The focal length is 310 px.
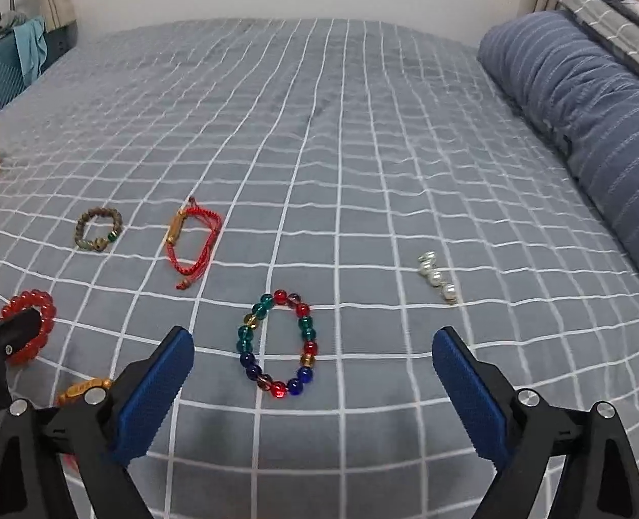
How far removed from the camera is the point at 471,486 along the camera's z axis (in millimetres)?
141

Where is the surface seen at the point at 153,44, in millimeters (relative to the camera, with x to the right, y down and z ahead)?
(-493, -631, 670)

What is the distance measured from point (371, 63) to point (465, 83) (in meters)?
0.241

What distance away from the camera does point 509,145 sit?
46.0 cm

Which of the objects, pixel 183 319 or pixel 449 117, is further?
pixel 449 117

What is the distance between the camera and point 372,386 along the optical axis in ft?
0.608

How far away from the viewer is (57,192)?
11.15 inches

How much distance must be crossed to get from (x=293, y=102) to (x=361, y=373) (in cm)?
43.9

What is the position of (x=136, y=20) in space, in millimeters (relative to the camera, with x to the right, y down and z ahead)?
(-665, -858, 741)

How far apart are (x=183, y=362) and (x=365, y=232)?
8.07 inches

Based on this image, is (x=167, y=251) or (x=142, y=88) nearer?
(x=167, y=251)

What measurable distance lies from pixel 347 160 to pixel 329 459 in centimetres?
31.3

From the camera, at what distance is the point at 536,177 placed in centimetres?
39.4

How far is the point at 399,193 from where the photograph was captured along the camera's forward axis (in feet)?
1.066

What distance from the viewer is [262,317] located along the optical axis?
8.28 inches

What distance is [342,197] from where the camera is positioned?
1.014 feet

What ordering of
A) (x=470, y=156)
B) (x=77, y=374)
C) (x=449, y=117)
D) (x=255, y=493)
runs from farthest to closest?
(x=449, y=117) > (x=470, y=156) > (x=77, y=374) > (x=255, y=493)
